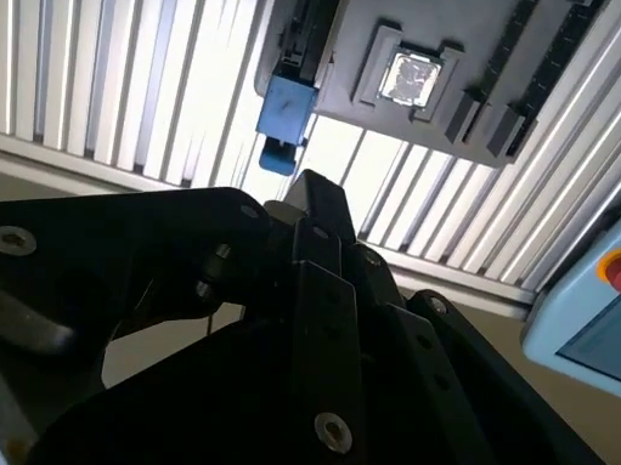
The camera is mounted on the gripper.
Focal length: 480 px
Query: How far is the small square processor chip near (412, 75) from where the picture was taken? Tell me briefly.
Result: That's 0.330 metres.
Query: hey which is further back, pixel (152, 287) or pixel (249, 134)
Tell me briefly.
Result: Pixel (249, 134) sits farther back.
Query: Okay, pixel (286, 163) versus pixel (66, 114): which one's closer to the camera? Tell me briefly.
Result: Pretty sure it's pixel (286, 163).
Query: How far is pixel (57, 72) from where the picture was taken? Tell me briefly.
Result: Close to 0.343 metres.
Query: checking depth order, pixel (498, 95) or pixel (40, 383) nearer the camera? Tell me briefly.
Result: The nearer one is pixel (40, 383).
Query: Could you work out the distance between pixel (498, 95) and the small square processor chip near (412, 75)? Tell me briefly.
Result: I get 0.065 metres.
